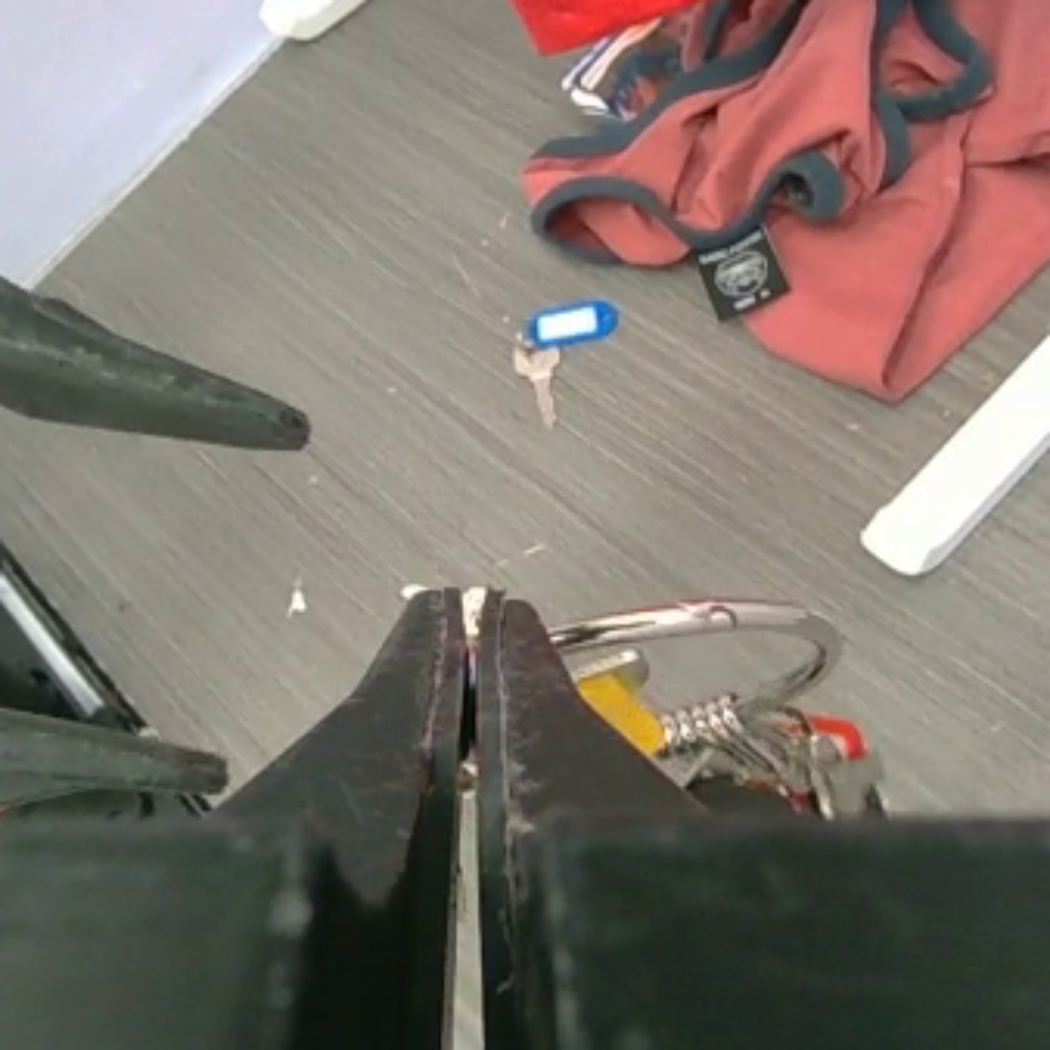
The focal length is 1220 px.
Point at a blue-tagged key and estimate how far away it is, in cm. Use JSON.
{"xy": [563, 324], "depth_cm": 64.8}
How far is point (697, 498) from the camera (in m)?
0.588
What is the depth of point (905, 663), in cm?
52.4
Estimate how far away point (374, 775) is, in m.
0.088
